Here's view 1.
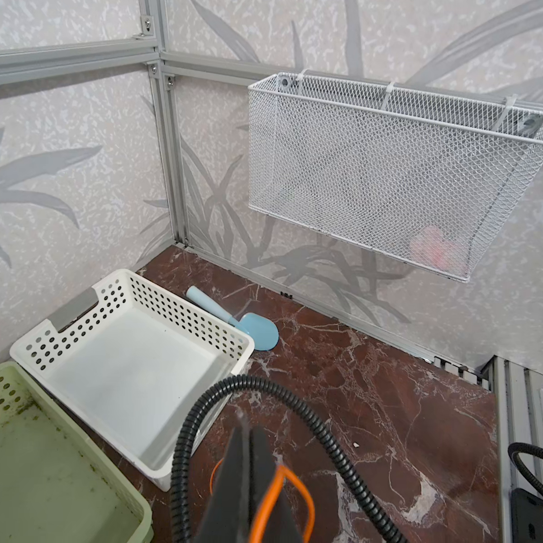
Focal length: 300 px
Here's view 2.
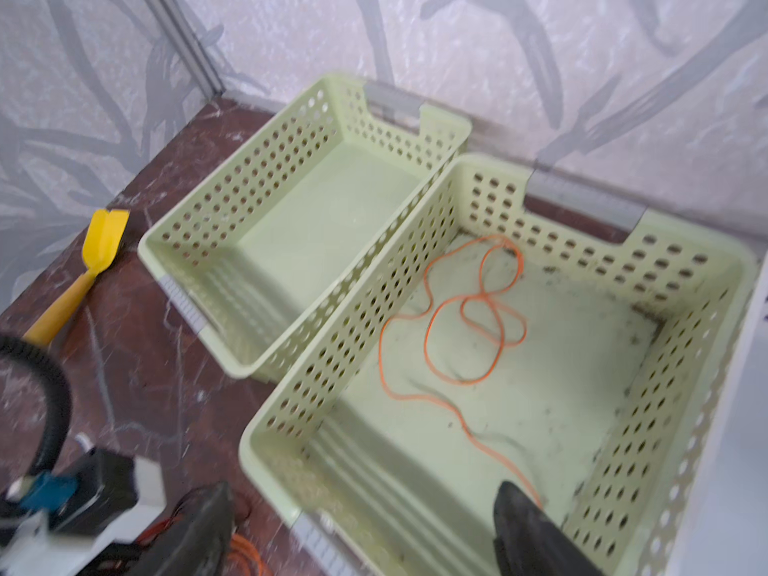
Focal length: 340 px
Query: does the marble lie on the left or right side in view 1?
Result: Right
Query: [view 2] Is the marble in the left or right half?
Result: Left
